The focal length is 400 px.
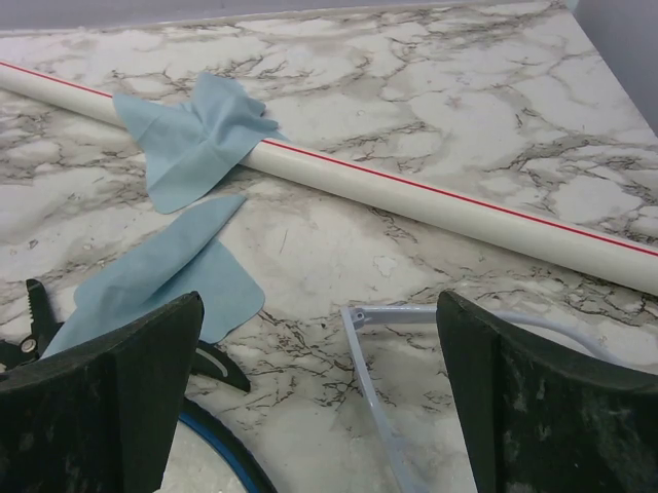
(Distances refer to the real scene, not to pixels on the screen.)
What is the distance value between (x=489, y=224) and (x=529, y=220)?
0.023 metres

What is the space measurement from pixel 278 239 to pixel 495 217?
138 millimetres

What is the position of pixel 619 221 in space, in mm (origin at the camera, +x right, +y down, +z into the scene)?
(189, -18, 262)

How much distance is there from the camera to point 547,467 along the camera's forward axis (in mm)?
72

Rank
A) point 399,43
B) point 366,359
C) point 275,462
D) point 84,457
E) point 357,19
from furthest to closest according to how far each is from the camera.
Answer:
point 357,19, point 399,43, point 366,359, point 275,462, point 84,457

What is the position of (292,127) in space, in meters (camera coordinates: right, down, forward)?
(-0.033, -0.100, 0.330)

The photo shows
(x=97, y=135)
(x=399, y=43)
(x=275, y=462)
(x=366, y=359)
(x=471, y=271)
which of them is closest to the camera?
(x=275, y=462)

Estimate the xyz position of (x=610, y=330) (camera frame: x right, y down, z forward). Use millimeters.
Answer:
(154, 45, 221)

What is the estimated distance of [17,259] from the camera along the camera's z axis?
0.271 meters

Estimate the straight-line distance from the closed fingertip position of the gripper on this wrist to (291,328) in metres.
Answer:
0.089

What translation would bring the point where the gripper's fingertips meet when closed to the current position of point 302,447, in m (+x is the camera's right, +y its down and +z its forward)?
(-0.009, 0.078, 0.049)

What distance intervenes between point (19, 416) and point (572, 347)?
23.9cm

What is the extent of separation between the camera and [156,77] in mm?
382

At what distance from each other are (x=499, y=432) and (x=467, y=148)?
0.253 metres

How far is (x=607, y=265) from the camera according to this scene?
0.230 meters

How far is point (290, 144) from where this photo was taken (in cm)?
28.4

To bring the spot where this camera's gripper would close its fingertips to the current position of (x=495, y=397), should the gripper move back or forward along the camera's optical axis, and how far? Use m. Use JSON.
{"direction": "back", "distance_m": 0.054}

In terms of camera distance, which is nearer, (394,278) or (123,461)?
(123,461)

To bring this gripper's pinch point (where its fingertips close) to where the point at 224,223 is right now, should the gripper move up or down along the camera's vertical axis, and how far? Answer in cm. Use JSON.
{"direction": "up", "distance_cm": 3.7}

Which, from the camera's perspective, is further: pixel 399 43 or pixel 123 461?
pixel 399 43

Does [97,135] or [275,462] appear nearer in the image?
[275,462]

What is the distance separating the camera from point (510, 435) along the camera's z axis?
0.087 metres

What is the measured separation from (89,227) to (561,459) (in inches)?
12.04

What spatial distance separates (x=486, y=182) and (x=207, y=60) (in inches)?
11.49

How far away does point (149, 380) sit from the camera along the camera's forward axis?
108mm

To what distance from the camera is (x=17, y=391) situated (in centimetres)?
6.5

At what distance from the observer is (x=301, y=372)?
21.8cm
